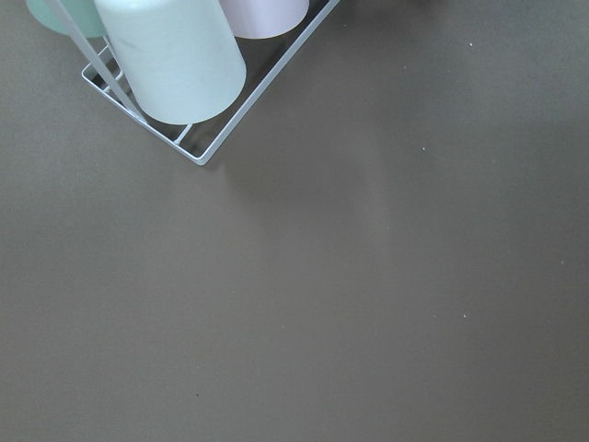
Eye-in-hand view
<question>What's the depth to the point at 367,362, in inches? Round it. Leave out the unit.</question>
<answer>13</answer>
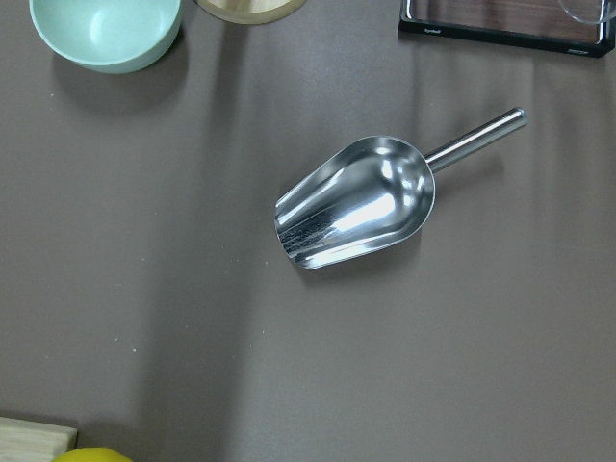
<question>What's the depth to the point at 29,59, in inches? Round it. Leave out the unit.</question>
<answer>17</answer>
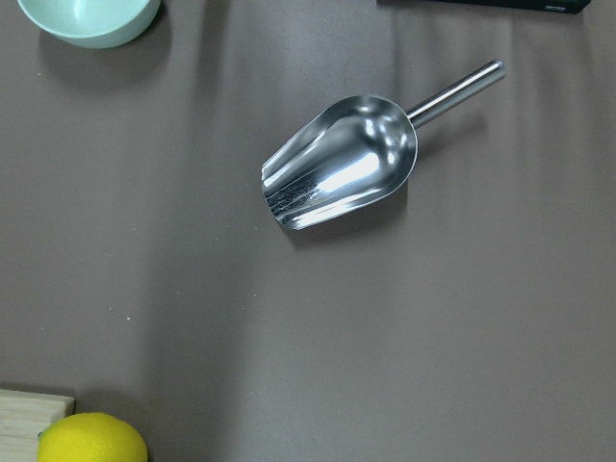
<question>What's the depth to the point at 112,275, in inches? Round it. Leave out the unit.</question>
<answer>16</answer>
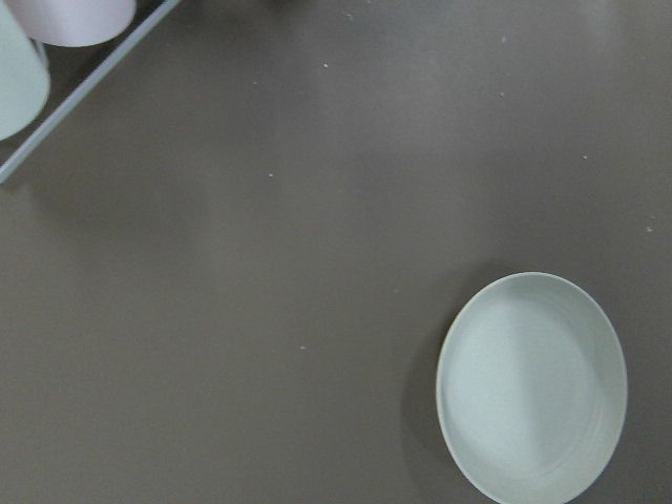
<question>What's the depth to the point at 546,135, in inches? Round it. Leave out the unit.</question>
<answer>19</answer>
